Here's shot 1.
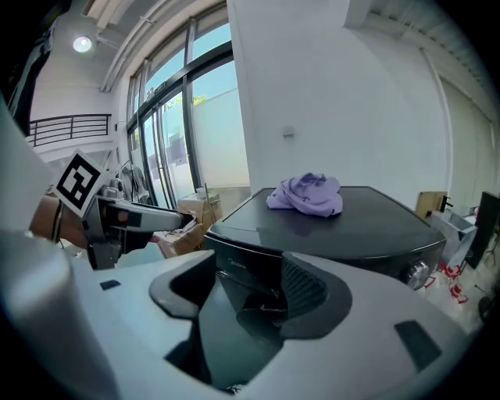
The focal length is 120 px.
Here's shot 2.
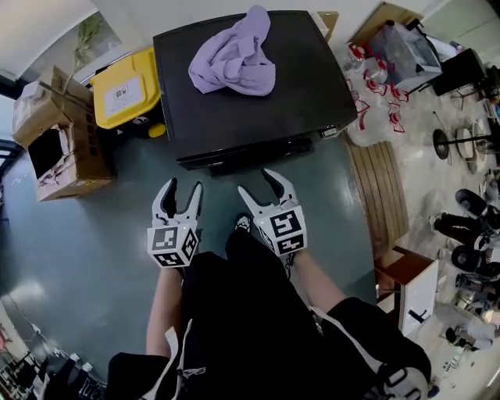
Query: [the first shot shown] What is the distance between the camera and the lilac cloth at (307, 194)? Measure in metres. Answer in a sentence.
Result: Measured from the camera, the lilac cloth at (307, 194) is 0.32 m away.
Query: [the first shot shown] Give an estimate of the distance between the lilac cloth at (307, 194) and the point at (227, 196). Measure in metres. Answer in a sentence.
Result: Going straight from the lilac cloth at (307, 194) to the point at (227, 196) covers 1.32 m.
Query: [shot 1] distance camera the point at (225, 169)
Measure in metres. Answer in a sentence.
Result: Along the camera's viewing axis, the point at (225, 169) is 1.42 m out.
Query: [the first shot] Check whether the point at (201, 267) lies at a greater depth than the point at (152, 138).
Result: nope
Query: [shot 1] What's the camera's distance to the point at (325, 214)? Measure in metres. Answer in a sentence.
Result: The image puts the point at (325, 214) at a depth of 0.26 m.
